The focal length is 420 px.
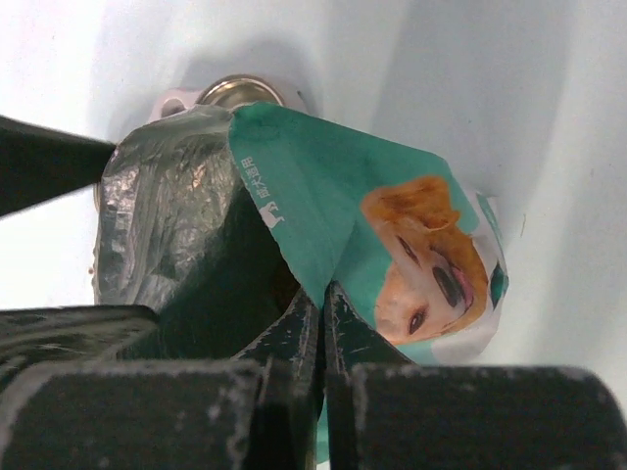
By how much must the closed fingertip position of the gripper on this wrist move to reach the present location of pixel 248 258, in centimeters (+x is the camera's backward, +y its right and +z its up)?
(-1.1, -2.7, 0.9)

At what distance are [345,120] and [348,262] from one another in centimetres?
37.2

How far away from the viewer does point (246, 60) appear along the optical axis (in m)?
0.536

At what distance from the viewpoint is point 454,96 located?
0.456 meters

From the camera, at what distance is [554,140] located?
0.425 meters

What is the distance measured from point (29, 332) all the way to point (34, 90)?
68.0 centimetres

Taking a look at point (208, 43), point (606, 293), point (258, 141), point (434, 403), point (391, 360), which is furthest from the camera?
point (208, 43)

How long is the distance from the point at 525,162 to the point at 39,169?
0.425 metres

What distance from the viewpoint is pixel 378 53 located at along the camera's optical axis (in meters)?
0.483

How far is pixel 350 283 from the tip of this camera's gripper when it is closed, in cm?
1.2

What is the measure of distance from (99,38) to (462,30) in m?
0.502

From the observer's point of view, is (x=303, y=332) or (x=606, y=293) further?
(x=606, y=293)

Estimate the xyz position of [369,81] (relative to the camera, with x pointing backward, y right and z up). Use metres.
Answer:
(-0.486, 0.065, 0.177)

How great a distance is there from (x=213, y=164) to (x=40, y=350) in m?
0.083

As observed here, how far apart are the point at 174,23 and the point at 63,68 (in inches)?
7.89

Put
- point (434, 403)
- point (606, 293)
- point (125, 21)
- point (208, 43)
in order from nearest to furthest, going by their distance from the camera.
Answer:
point (434, 403) < point (606, 293) < point (208, 43) < point (125, 21)

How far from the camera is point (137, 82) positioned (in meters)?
0.590

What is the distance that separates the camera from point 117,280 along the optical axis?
0.554 feet

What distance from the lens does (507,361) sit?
0.440m

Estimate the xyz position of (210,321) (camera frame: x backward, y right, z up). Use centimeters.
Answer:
(-16.1, -3.9, -3.3)

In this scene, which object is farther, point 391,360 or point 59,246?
point 59,246

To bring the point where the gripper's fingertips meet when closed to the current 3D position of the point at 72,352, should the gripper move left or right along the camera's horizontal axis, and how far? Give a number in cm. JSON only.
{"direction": "left", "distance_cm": 8.2}

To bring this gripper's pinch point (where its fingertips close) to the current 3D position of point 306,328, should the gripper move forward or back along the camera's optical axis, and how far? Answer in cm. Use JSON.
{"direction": "back", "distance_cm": 5.2}

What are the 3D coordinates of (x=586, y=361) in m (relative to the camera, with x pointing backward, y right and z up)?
(-0.416, 0.276, -0.128)

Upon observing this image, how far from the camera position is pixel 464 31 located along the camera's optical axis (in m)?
0.453

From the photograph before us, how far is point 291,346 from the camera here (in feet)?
0.284
